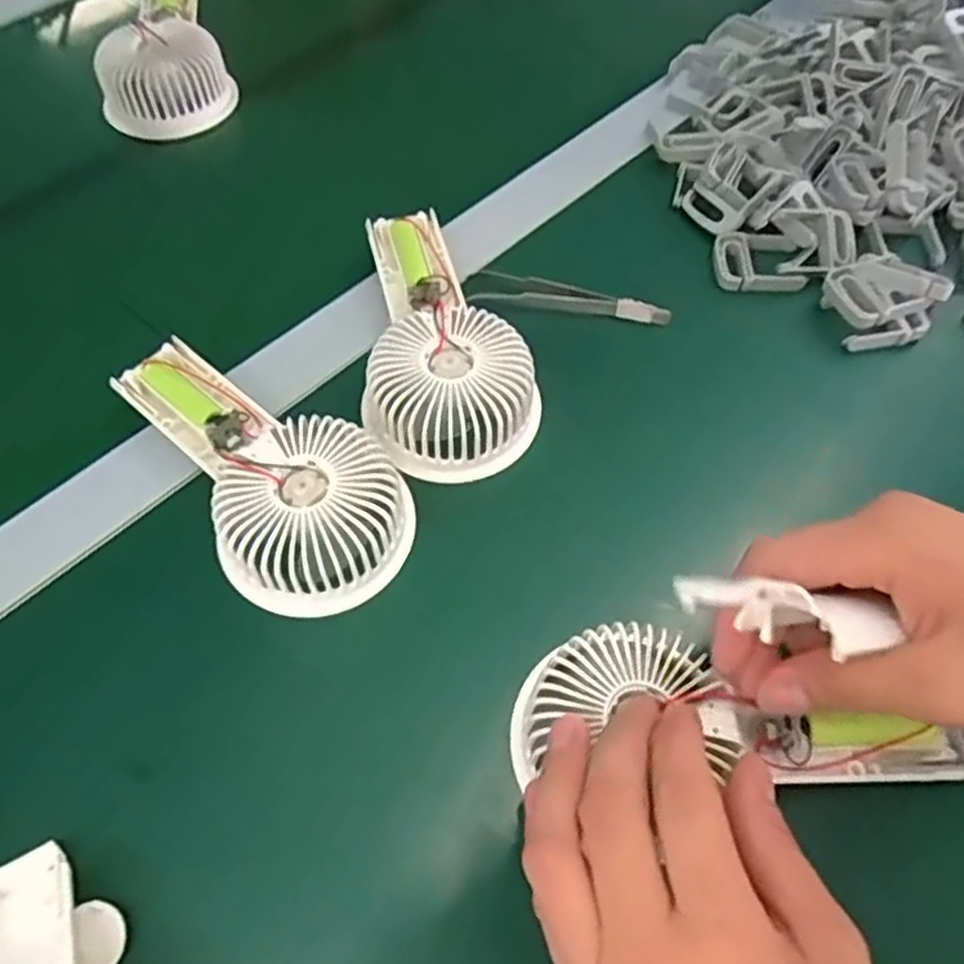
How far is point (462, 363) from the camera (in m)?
0.38
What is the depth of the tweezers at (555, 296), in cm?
42.6
